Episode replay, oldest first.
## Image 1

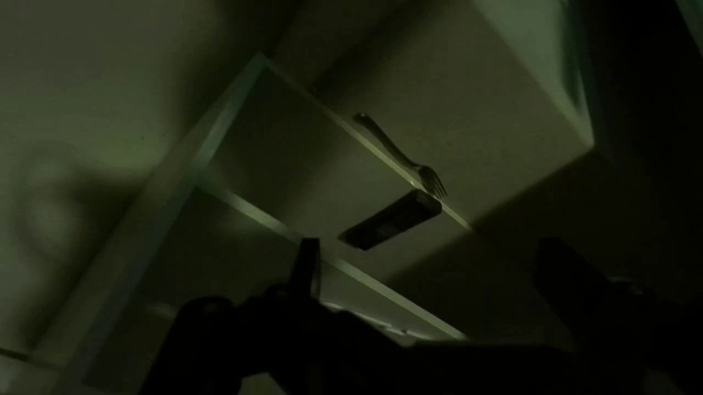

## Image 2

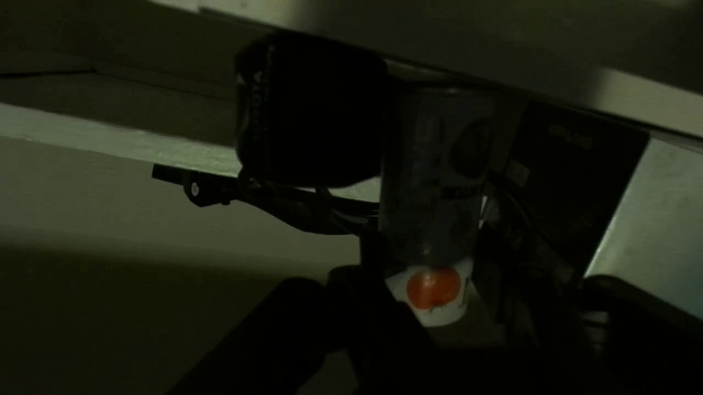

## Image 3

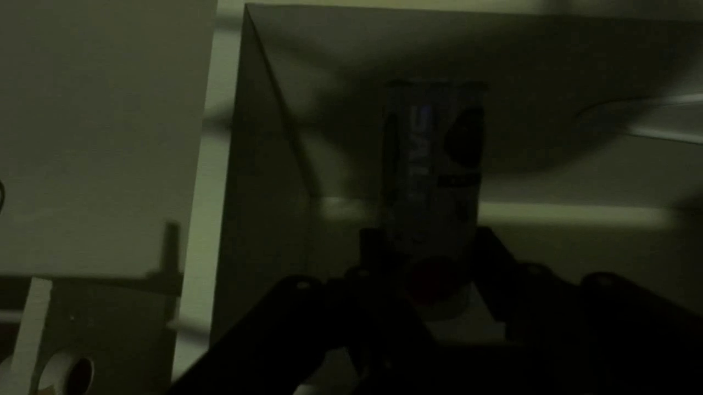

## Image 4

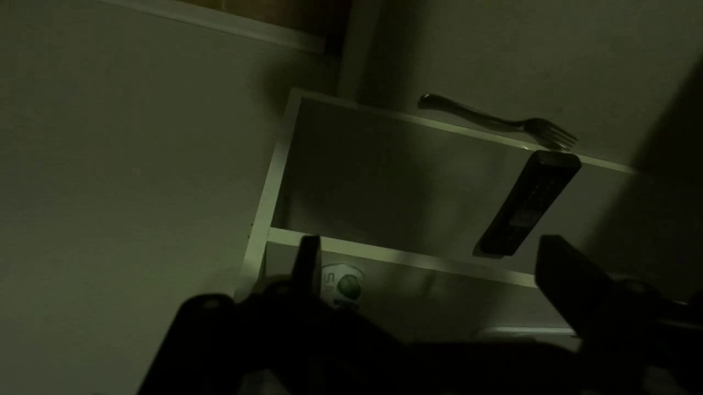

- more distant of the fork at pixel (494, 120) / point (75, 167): Point (75, 167)
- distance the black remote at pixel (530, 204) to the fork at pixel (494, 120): 12.7 centimeters
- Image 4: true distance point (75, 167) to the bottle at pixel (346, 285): 65.4 centimeters
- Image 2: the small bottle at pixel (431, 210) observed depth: 13.9 centimeters
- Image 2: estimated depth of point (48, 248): 52.8 centimeters
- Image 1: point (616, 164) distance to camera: 51.0 centimeters
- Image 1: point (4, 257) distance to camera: 56.6 centimeters
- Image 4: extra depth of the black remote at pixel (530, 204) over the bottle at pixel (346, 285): 15.0 centimeters
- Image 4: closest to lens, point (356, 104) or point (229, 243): Point (356, 104)
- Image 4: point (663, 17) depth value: 35.8 centimeters
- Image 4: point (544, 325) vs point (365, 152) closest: Point (544, 325)
